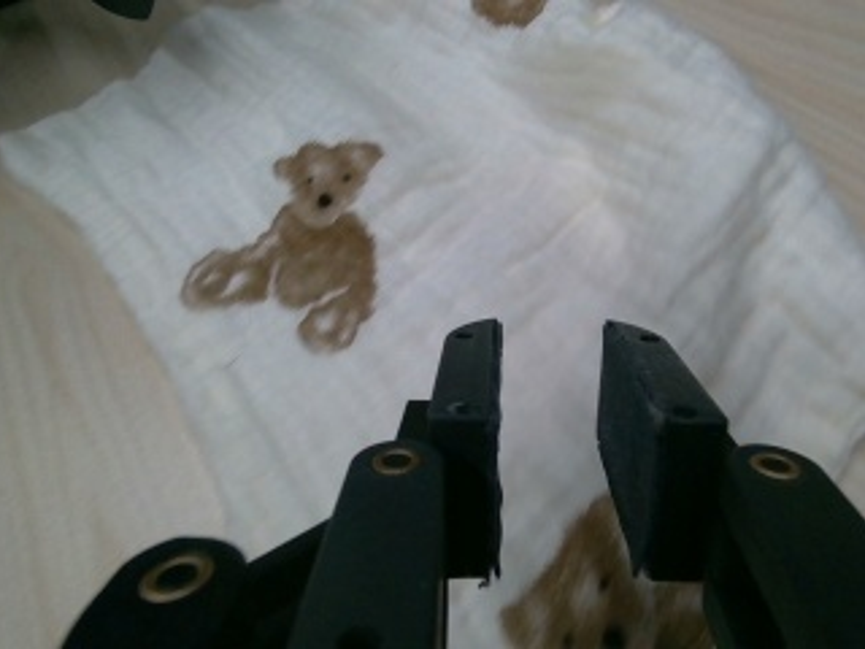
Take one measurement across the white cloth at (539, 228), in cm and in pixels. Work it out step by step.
Physical size ~ 20.9 cm
Edge pixels: (199, 433), (755, 99)
Size in the image = sqrt((755 - 199)**2 + (433 - 99)**2) = 649 px
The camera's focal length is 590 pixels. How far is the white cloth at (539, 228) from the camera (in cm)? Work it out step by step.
Distance = focal length * physical size / size in the image = 590 * 20.9 / 649 = 19.0 cm
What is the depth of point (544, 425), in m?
0.15
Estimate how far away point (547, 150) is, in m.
0.20
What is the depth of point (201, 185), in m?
0.21
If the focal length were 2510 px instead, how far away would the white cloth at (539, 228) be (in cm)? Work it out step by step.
Distance = focal length * physical size / size in the image = 2510 * 20.9 / 649 = 80.8 cm
